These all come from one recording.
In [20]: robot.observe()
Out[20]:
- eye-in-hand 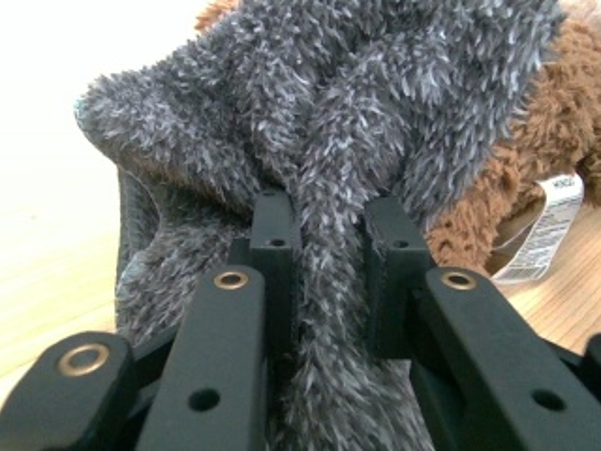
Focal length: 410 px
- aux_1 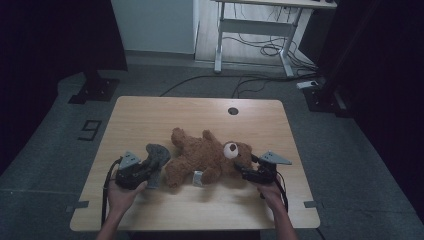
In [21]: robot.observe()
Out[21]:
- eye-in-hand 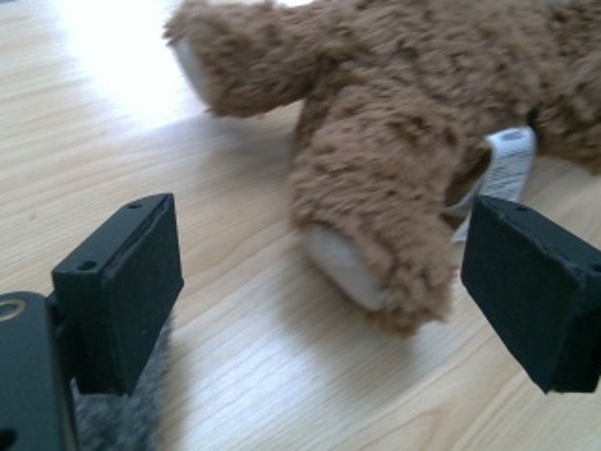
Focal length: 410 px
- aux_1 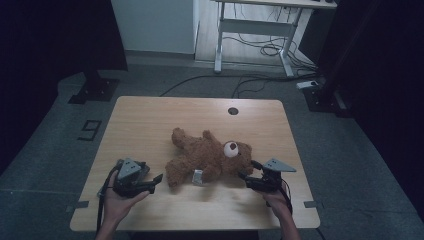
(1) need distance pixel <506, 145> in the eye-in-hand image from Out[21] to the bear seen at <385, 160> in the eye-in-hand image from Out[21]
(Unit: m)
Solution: 0.075
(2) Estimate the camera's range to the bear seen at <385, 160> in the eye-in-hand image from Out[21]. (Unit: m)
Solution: 0.184
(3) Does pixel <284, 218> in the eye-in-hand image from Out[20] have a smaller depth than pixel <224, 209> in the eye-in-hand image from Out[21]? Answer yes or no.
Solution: yes
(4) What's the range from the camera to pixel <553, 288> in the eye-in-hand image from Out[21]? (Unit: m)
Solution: 0.075
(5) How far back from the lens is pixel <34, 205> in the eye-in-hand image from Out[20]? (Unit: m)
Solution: 0.219
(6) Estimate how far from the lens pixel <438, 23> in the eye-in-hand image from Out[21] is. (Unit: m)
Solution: 0.215
